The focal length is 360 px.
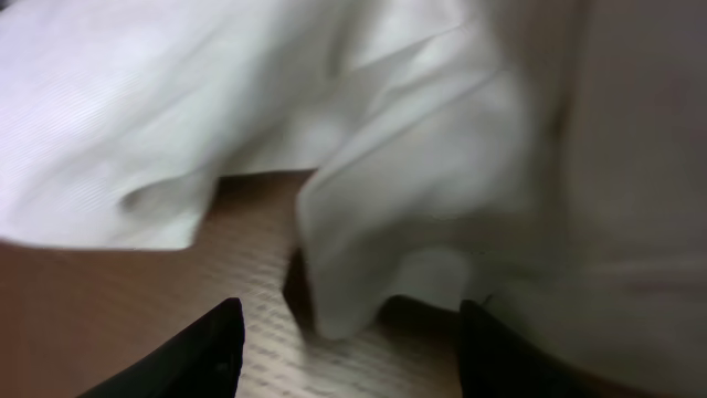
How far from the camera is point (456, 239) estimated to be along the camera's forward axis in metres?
0.10

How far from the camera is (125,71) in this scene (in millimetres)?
71

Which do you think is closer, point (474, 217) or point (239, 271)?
point (474, 217)

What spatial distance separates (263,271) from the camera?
117 mm

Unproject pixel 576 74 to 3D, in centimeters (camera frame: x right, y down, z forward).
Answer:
(6.3, -3.4, 9.9)

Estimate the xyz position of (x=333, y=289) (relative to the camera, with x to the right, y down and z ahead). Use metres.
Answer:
(-0.005, 0.027, 0.106)

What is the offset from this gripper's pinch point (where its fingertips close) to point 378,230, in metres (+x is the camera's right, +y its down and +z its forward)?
(0.008, -0.026, 0.005)

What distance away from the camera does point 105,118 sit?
74mm

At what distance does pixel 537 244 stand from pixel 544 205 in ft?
0.04

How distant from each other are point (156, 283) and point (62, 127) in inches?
2.65

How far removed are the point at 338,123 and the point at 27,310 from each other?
0.14 metres

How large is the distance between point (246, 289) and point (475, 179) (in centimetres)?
7.9

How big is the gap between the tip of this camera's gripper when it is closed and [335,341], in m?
0.02

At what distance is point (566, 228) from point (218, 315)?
0.09 metres

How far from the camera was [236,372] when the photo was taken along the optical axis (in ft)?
0.30

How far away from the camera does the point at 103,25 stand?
0.07 metres

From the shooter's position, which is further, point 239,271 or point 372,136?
point 239,271

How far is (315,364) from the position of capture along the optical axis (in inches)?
4.46

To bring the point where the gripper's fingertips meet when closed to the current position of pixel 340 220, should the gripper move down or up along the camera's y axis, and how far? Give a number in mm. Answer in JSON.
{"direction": "up", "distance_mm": 28}

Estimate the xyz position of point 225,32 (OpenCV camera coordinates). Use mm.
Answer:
(-24, -32, 70)

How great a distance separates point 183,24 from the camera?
0.07m

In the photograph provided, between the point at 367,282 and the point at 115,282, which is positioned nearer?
the point at 367,282

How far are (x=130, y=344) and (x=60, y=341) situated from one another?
3.0cm

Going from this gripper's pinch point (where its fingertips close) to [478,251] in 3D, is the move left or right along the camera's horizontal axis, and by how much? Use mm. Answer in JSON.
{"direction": "right", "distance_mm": 36}

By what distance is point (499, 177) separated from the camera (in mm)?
95
